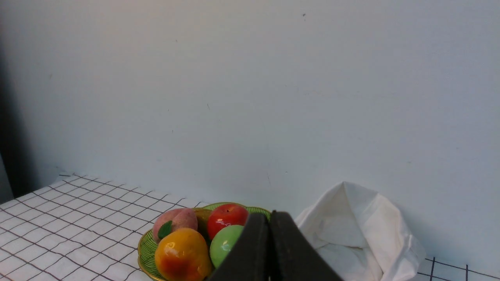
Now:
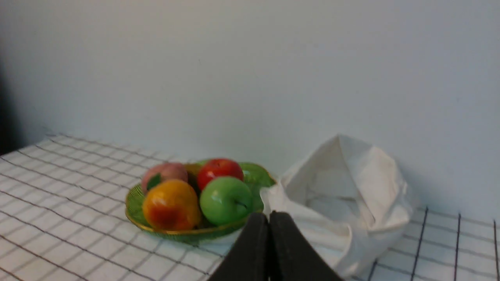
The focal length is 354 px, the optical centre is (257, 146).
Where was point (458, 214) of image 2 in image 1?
[466, 265]
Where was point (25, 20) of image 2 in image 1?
[45, 68]
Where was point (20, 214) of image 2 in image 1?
[36, 260]
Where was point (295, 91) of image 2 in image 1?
[302, 140]
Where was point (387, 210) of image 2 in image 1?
[393, 263]
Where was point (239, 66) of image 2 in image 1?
[248, 116]
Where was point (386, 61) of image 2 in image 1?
[388, 116]
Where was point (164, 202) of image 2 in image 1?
[175, 253]
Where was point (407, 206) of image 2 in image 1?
[413, 260]
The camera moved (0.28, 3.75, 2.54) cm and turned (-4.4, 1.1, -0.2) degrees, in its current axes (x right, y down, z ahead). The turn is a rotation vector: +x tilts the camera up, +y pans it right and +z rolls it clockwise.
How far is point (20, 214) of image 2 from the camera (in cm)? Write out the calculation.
In image 1: (36, 260)
Lens distortion: small
Without the rotation = (36, 260) rotated by (4.4, -1.1, 0.2) degrees = (31, 231)
Disparity in y = 231 − 214 = 17 px
Pixels from centre = 231 − 146 = 85 px
Depth = (focal length × move down − pixels from centre × move ahead) / disparity = (354 × 3.75 − 85 × 2.54) / 17 = (1327.5 − 215.9) / 17 = 1111.6 / 17 = 65.4 cm
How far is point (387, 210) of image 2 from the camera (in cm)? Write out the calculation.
In image 1: (393, 263)
Lens distortion: small
Without the rotation = (393, 263) rotated by (4.4, -1.1, 0.2) degrees = (382, 233)
Disparity in y = 233 − 210 = 23 px
Pixels from centre = 233 − 146 = 87 px
Depth = (focal length × move down − pixels from centre × move ahead) / disparity = (354 × 3.75 − 87 × 2.54) / 23 = (1327.5 − 220.98) / 23 = 1106.52 / 23 = 48.1 cm
